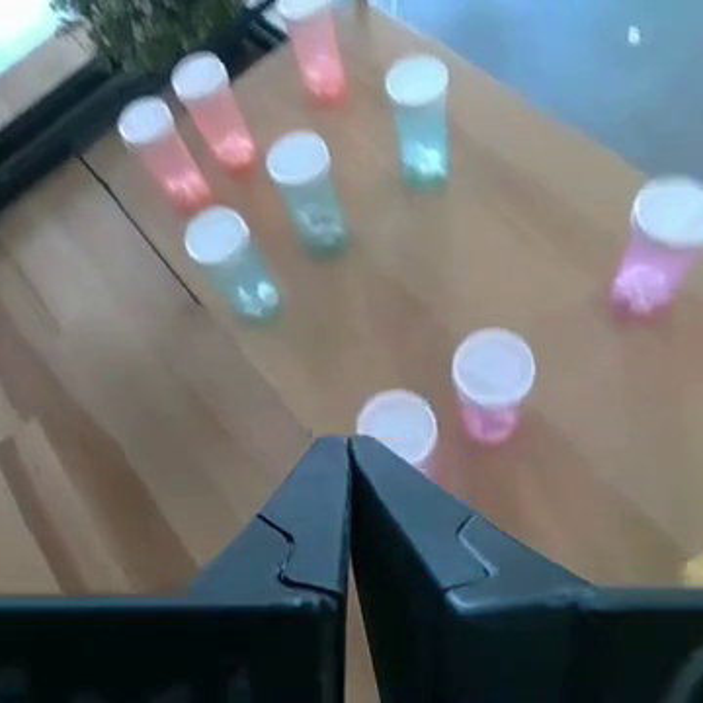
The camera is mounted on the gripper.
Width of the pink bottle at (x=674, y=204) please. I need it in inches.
Roughly 0.9in.
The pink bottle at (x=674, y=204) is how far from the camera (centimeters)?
I'd say 21.6cm.
